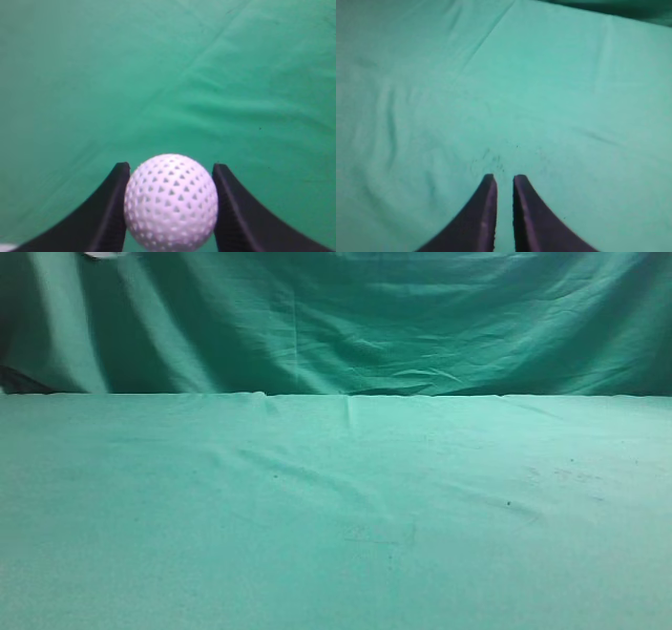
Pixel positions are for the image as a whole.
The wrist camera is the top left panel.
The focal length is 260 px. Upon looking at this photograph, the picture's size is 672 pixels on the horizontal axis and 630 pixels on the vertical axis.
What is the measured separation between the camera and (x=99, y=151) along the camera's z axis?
26.6 cm

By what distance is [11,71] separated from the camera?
0.279 metres

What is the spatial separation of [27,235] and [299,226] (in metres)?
0.264

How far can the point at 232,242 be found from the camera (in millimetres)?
85

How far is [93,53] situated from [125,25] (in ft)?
0.161

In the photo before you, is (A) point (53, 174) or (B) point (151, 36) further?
(B) point (151, 36)

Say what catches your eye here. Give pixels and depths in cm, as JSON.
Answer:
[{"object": "ball", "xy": [171, 202], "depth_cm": 8.7}]

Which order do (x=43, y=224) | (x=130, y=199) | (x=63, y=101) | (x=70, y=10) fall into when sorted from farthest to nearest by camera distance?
1. (x=70, y=10)
2. (x=63, y=101)
3. (x=43, y=224)
4. (x=130, y=199)

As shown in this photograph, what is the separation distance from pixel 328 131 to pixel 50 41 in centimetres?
32.0

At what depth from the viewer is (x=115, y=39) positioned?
0.294 meters

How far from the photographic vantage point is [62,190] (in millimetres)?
256

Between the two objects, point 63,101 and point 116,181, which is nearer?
point 116,181

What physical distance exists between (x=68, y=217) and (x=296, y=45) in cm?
30.8

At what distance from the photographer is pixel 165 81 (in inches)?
11.25

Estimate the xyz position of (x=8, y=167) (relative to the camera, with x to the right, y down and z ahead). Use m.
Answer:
(-0.157, 0.049, 0.257)

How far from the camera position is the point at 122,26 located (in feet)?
0.977

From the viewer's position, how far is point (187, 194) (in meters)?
0.089

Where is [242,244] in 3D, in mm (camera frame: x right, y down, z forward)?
(21, 36, 73)
